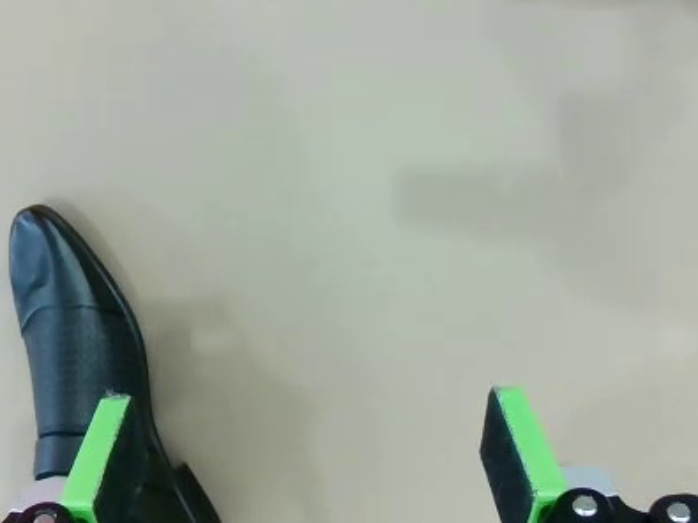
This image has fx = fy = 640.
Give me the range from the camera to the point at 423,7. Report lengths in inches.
Roughly 12 in.
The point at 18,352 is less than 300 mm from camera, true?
Nope.
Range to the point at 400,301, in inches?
Roughly 14 in.
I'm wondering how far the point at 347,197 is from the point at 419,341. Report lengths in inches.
Roughly 4 in.
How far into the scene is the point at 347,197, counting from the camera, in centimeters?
Roughly 34 cm.
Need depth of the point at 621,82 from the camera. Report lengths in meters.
Roughly 0.30 m.
